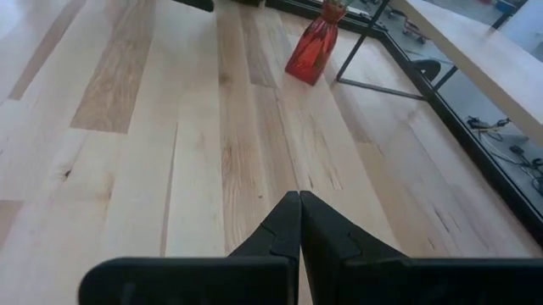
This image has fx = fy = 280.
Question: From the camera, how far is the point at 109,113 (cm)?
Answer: approximately 26.2cm

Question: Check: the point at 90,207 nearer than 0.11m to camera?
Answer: nope

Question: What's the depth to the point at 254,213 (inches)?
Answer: approximately 9.6in

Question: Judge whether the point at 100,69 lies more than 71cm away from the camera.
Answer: nope

